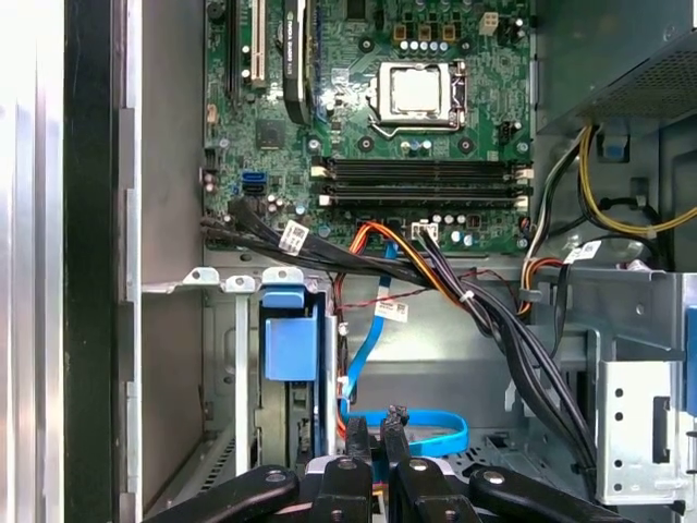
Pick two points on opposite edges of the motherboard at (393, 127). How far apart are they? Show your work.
True size ≈ 24.1 cm
Endpoints: (206, 126), (530, 128)
Size in pixels = sqrt((530 - 206)^2 + (128 - 126)^2) = 324 px
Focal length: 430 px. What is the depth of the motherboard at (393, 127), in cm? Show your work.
Depth = focal length * true size / size in pixels = 430 * 24.1 / 324 = 32.0 cm
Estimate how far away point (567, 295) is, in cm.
26.8
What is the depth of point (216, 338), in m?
0.334
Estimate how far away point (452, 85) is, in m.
0.319
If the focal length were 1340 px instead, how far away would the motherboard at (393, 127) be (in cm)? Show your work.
Depth = focal length * true size / size in pixels = 1340 * 24.1 / 324 = 99.7 cm
